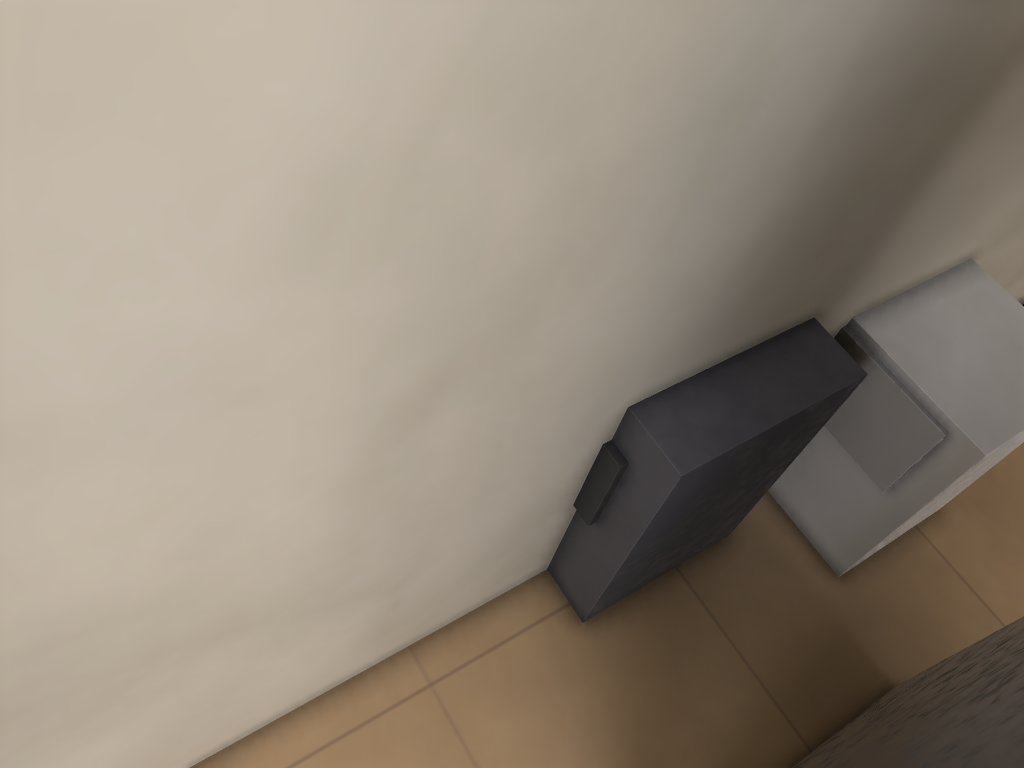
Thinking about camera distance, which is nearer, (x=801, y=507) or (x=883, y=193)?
(x=883, y=193)

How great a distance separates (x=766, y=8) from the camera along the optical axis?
0.612 m

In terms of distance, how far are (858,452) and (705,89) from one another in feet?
3.126

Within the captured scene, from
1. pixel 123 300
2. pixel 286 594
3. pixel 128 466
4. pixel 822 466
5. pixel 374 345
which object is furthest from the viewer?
pixel 822 466

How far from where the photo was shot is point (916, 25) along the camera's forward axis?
750 mm

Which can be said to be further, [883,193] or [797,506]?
[797,506]

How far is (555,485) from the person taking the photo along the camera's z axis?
1184 mm

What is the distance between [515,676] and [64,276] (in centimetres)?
111.4

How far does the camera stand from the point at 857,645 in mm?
1538

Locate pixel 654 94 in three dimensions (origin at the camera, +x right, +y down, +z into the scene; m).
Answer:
(0.100, -0.203, 0.617)

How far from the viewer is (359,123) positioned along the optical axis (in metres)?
0.485

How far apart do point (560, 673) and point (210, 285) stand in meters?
1.078

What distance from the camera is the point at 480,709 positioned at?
1.371 metres

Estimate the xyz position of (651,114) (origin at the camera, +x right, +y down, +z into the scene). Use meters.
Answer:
(0.101, -0.194, 0.634)

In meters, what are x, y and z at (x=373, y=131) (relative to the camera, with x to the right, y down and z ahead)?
(-0.078, -0.142, 0.496)

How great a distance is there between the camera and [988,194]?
4.101 ft

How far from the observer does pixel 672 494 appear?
3.623 ft

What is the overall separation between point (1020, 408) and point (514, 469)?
797 mm

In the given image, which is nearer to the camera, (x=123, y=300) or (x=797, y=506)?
(x=123, y=300)

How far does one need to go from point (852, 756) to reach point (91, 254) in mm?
1017

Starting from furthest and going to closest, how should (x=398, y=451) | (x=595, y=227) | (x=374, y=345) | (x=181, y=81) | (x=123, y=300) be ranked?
(x=398, y=451) → (x=595, y=227) → (x=374, y=345) → (x=123, y=300) → (x=181, y=81)

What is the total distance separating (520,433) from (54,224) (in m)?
0.605

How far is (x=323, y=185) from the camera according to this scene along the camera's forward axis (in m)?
0.507
